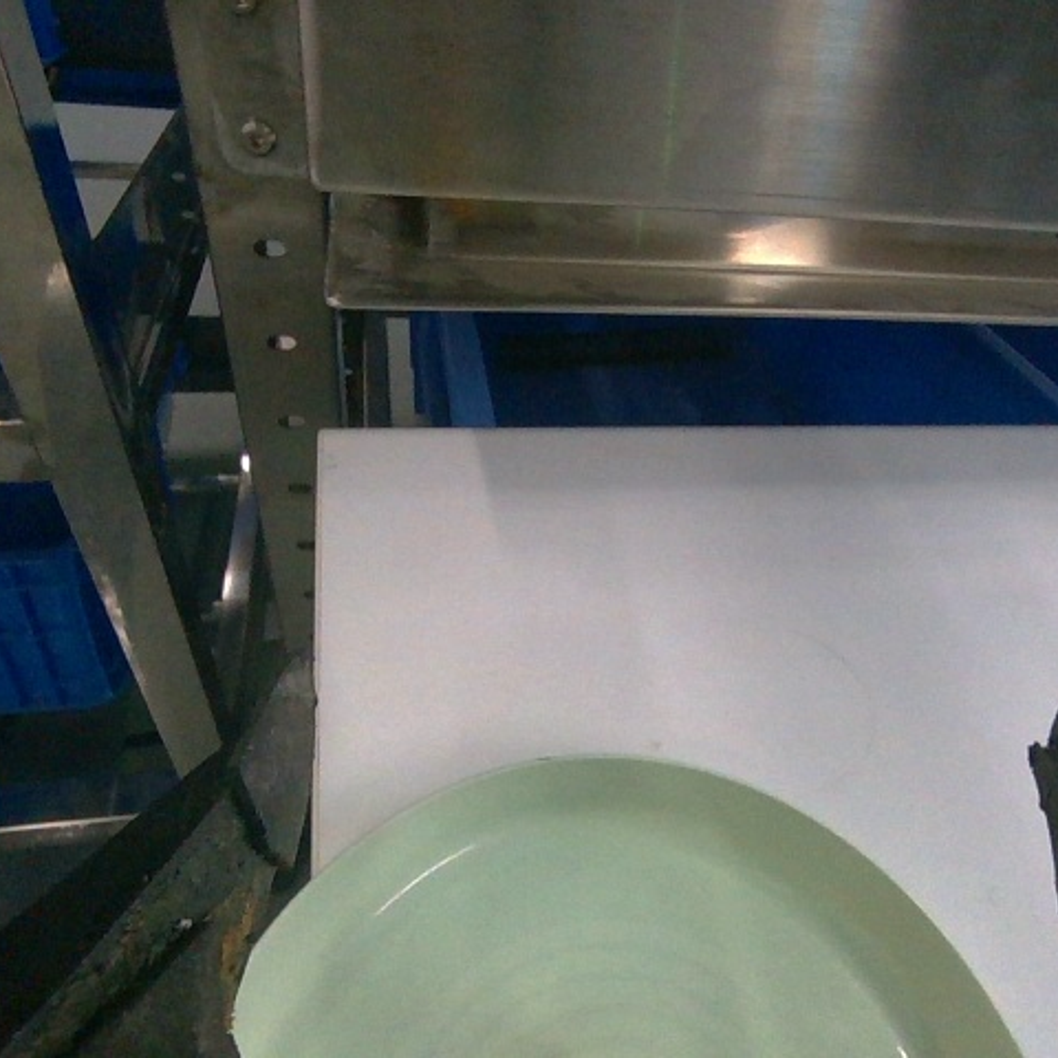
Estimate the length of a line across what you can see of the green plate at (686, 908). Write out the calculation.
True span ≈ 14.9 cm
Edges: (287, 908), (918, 908)
Apparent span = 918 - 287 = 631 px
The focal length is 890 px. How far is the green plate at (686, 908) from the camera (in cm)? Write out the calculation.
Depth = focal length · true span / apparent span = 890 · 14.9 / 631 = 21.0 cm
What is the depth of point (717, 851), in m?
0.23
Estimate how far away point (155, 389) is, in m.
0.47
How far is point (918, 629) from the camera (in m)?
0.31
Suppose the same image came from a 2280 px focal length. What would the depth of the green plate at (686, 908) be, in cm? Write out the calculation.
Depth = focal length · true span / apparent span = 2280 · 14.9 / 631 = 53.8 cm
